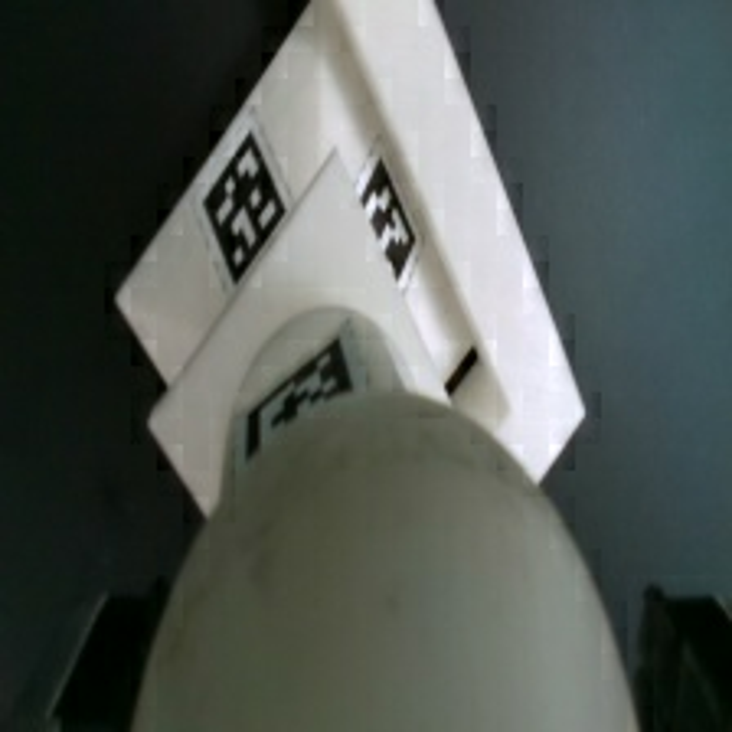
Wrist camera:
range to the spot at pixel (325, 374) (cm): 9.9
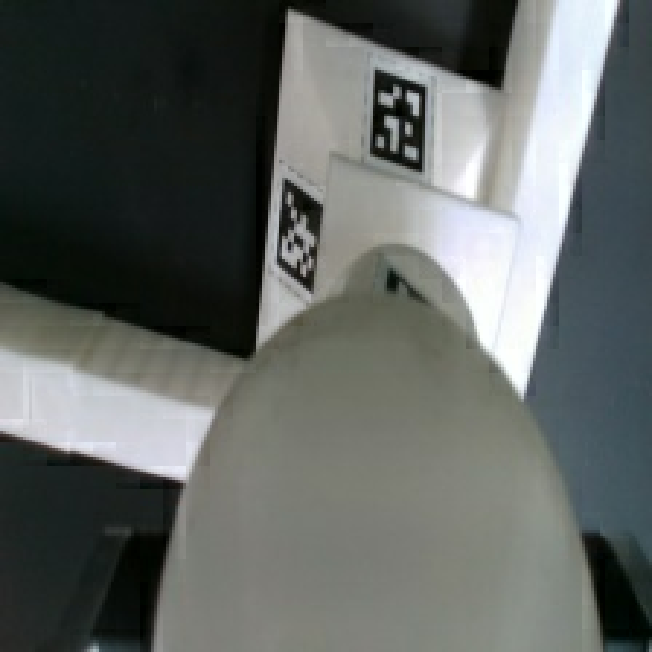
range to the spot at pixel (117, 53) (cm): 17.7
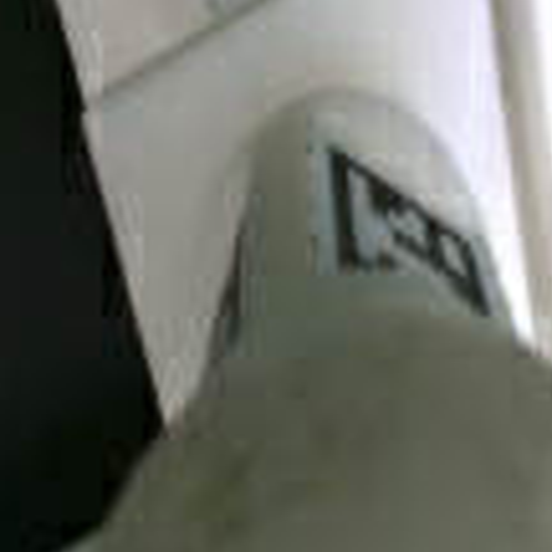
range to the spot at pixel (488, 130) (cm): 12.1
